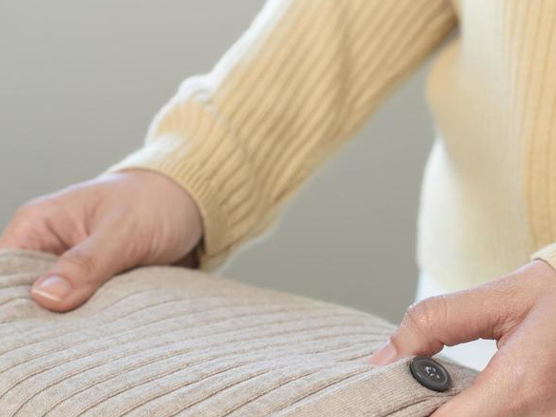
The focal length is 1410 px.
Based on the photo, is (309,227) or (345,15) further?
(309,227)

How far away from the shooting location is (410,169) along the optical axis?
141 centimetres

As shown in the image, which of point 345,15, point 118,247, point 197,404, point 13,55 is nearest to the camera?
point 197,404

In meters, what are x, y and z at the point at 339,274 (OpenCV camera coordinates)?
(0.06, 0.07, 1.41)

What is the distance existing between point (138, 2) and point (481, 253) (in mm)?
585

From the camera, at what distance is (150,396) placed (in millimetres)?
554

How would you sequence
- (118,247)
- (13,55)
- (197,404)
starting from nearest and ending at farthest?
(197,404), (118,247), (13,55)

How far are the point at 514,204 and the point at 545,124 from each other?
6 centimetres

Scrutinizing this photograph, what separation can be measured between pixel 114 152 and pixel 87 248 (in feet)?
2.12

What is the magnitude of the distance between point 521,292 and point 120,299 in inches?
7.9

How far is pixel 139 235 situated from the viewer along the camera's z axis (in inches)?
28.7

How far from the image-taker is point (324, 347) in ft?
2.01

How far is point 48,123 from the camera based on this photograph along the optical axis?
1.32 metres

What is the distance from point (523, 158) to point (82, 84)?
652 millimetres

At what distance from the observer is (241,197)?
80 centimetres

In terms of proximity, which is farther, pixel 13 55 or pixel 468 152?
pixel 13 55

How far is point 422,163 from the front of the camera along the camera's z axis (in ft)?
4.64

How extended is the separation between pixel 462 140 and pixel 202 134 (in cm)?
16

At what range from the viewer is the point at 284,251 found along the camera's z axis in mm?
1400

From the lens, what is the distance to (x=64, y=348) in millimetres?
608

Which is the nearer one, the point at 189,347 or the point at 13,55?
the point at 189,347

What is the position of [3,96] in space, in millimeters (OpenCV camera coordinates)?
(-255, -103, 1315)

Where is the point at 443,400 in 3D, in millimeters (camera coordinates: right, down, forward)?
(64, 74, 544)
